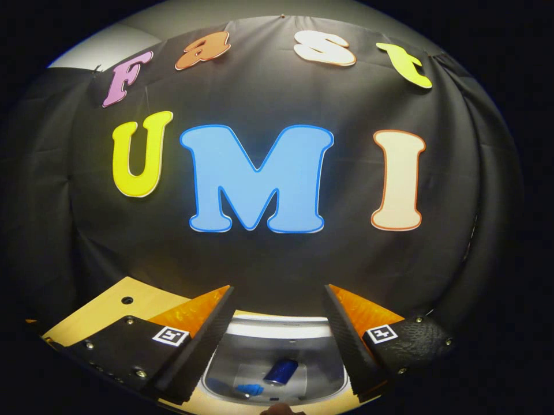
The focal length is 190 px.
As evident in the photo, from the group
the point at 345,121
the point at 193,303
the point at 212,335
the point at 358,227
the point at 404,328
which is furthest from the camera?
the point at 358,227

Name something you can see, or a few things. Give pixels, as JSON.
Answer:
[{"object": "open bin", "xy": [275, 334]}, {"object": "blue can", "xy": [281, 371]}]

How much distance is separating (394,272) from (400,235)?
13.7 cm

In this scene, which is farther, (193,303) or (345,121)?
(345,121)

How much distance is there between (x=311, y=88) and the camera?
1.169 ft

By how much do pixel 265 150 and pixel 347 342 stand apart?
40.5 centimetres

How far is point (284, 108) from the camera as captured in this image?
37.3cm

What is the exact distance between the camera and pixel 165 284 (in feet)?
1.732

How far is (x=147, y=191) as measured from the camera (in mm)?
442

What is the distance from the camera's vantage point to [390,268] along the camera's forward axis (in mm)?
436

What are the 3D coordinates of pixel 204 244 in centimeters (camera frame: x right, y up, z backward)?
(-19.5, -11.3, -46.1)

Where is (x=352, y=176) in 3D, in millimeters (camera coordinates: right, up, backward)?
(172, 82, -392)

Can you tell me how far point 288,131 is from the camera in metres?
0.381

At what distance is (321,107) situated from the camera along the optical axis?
1.199 feet

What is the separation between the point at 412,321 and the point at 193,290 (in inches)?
24.85

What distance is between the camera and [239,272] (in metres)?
0.474

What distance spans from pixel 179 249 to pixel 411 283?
74.2cm

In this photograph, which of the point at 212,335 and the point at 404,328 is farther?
the point at 212,335
